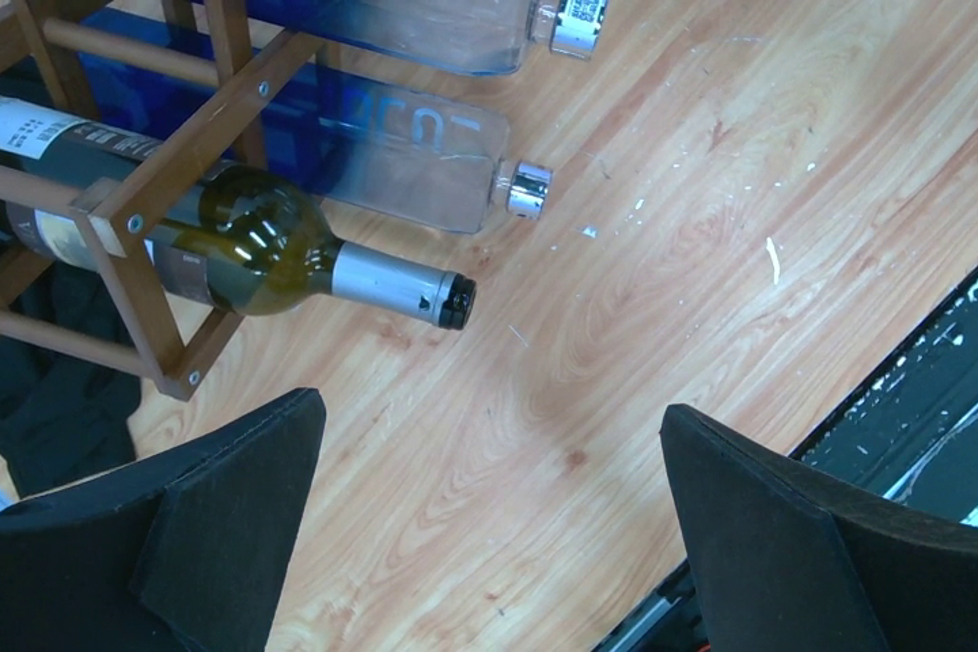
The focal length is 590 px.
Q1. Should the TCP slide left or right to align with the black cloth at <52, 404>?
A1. From what I can see, left.

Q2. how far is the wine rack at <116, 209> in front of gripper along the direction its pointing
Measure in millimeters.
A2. 88 millimeters more.

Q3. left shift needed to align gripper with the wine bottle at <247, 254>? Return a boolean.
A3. True

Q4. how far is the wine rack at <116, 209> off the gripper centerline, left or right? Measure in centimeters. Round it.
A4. Just about 14 centimeters to the left.

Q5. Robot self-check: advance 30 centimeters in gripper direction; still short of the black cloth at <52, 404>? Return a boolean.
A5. False

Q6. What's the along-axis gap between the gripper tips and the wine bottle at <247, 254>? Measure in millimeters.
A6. 120 millimeters in the pointing direction.

